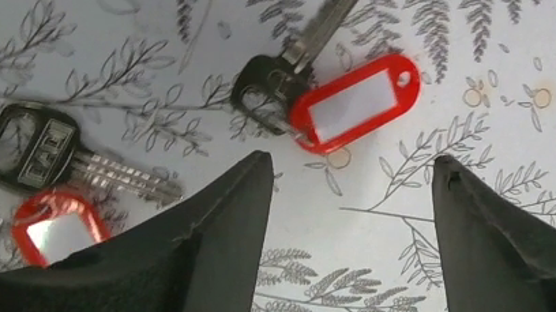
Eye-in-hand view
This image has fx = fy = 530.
Width-wise, the red-tagged key at (348, 108) comes in at 0.8 inches.
Along its longest axis, the red-tagged key at (348, 108) measures 1.8 inches.
The red tag at (57, 224) and the red-tagged key at (348, 108) sit about 3.5 inches from each other.
Between the red-tagged key at (348, 108) and the red tag at (57, 224), the one closer to the camera is the red tag.
